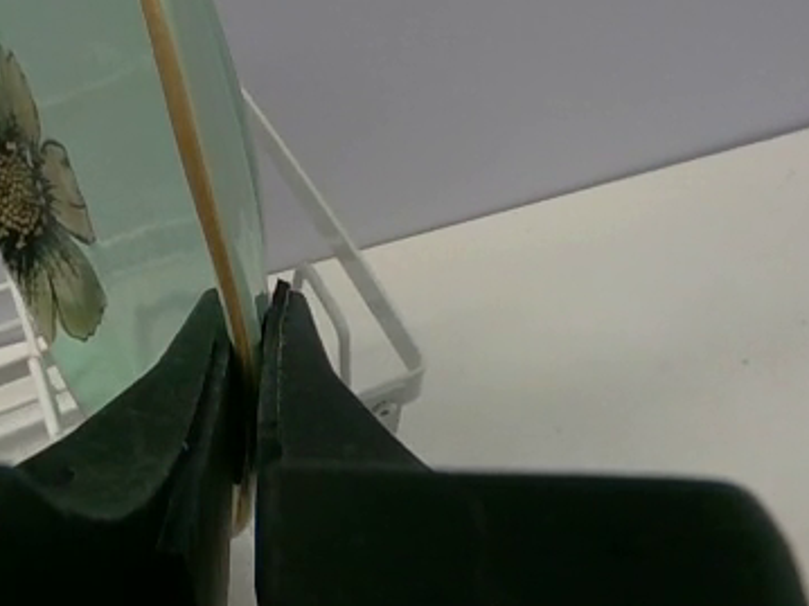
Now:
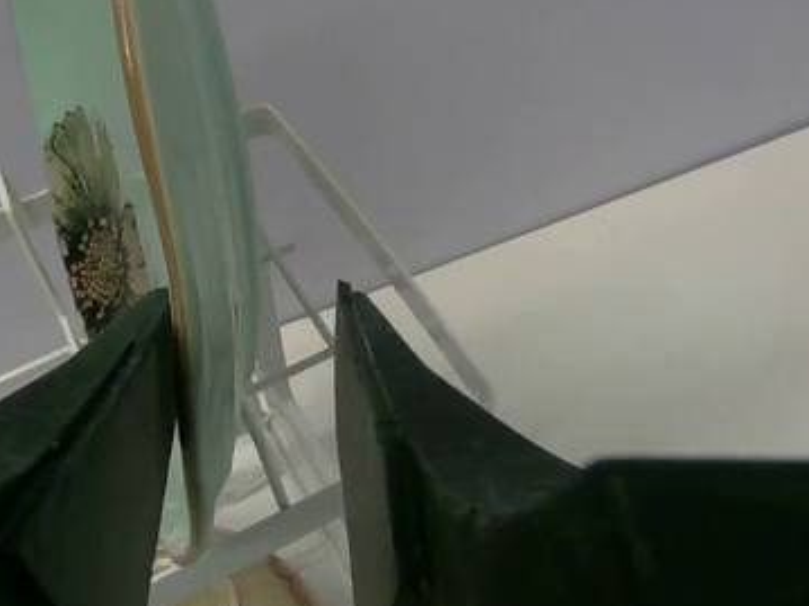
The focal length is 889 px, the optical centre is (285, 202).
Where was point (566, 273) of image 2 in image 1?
[497, 262]
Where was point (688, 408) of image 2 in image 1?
[601, 400]
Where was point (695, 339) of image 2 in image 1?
[613, 334]
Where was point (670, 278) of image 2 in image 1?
[595, 275]
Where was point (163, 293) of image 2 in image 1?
moved
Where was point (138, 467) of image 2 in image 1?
on the gripper
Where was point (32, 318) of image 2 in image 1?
out of view
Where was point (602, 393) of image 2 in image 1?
[522, 379]
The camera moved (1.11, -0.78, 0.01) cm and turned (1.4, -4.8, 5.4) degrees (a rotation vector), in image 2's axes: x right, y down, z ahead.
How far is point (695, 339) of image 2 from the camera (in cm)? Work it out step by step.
Same point in image 1: (613, 334)
Lens distortion: small
With the camera's turn undone = (613, 334) rotated by (-1.4, 4.8, -5.4) degrees = (714, 325)
Disparity in x = 714 - 695 = 19 px
Pixels from centre = 714 - 285 = 429 px
Depth = (focal length * move right - pixels from centre * move ahead) / disparity = (889 * 1.11 - 429 * 0.01) / 19 = (986.79 - 4.29) / 19 = 982.5 / 19 = 51.7 cm
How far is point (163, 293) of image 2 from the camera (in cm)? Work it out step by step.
Same point in image 1: it moved, so can't triangulate
Estimated depth ~ 14.6 cm
